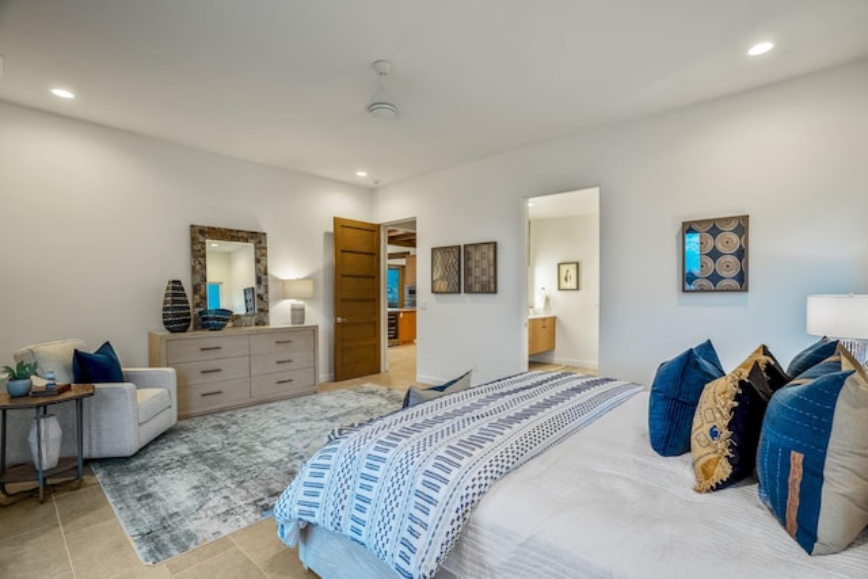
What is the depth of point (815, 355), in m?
1.421
